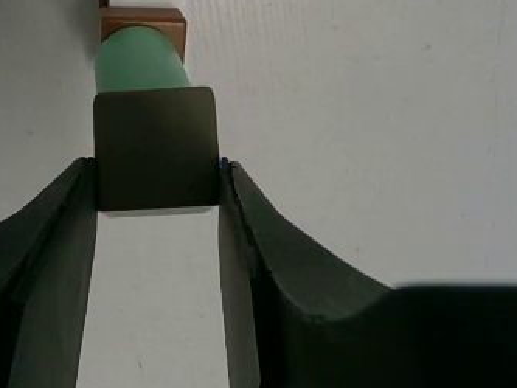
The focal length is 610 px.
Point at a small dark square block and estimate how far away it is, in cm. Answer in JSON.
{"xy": [156, 134], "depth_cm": 14.2}
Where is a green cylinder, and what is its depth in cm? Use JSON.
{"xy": [138, 56], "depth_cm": 18.6}
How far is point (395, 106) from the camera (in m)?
0.328
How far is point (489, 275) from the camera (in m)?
0.393
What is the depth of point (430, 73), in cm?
32.3
